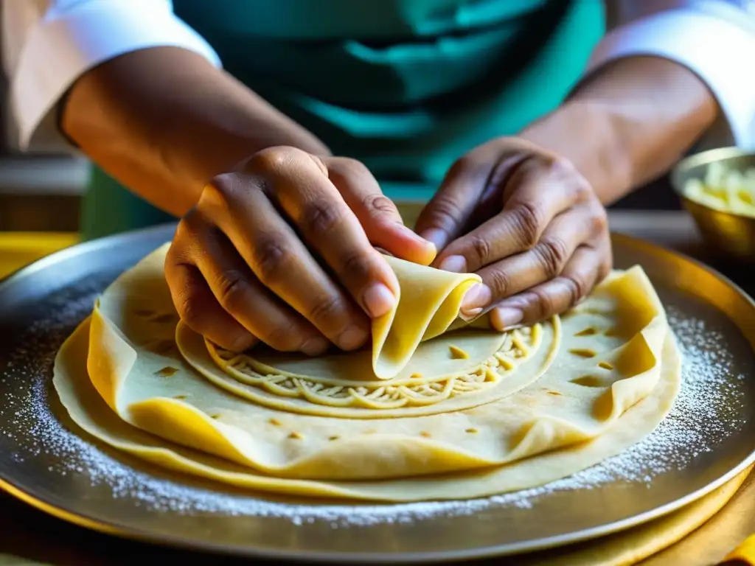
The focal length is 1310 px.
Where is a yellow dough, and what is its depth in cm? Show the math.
Pixel: (357, 410)
Edge pixels: (63, 396), (675, 391)
Size in pixels = sqrt((675 - 63)**2 + (396 - 391)**2) = 612 px
Physical size ~ 26.5 cm
Depth = focal length * physical size / size in pixels = 1310 * 26.5 / 612 = 56.7 cm
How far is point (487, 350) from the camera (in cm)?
60.9
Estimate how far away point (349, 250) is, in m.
0.56
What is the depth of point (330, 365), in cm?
59.0
